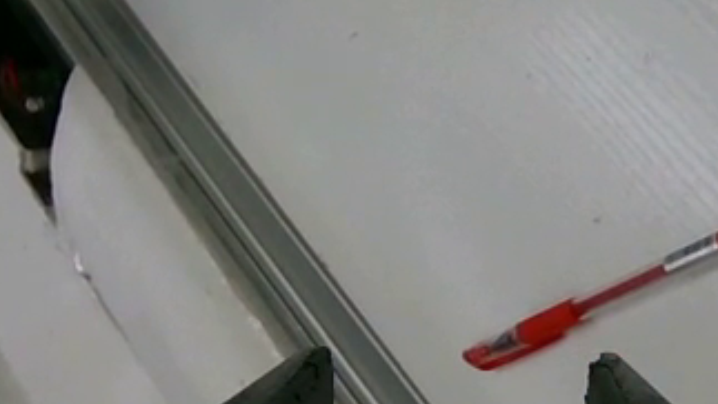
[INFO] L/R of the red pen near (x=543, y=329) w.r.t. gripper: Right.
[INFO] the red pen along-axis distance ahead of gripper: 11.8 cm.
